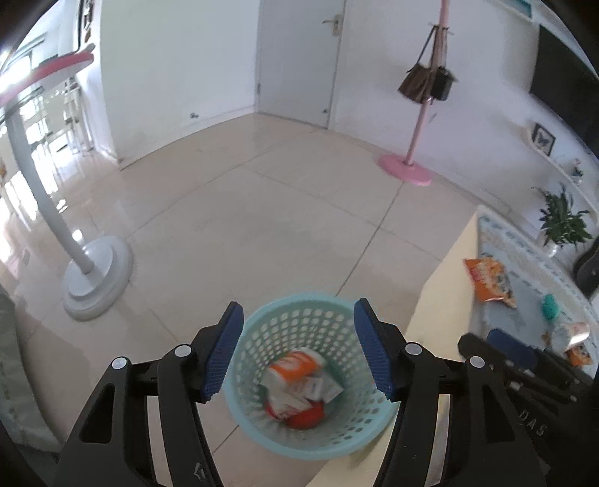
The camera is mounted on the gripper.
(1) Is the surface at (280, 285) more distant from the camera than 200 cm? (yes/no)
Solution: no
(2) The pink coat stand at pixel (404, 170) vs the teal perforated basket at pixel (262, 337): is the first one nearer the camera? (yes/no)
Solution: no
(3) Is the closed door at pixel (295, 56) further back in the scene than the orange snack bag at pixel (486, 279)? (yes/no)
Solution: yes
